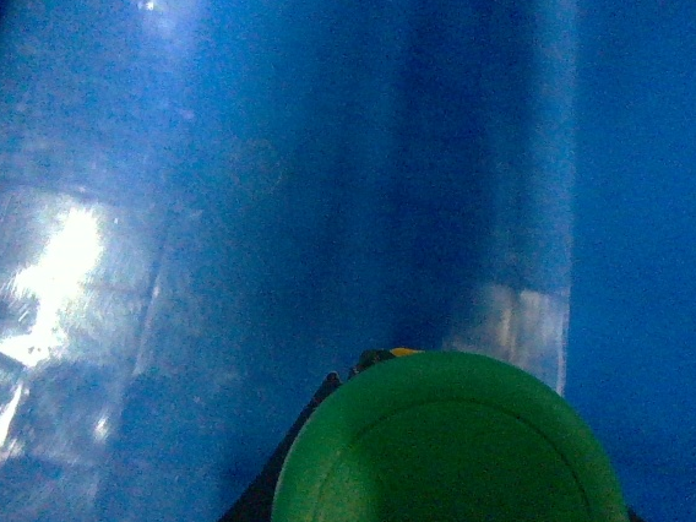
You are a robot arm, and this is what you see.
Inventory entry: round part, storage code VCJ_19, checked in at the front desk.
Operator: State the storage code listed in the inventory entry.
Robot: VCJ_19
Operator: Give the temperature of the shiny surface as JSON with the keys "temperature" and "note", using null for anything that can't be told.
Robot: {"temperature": null, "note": "The surface's temperature can't be told from a photo."}
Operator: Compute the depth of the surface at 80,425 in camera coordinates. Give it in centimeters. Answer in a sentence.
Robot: I'd say 19.6 cm.
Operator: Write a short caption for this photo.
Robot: A round green object in front of a shiny blue surface.
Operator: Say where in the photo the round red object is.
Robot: The round object is green, not red, and it is at the bottom of the photo, right of center.
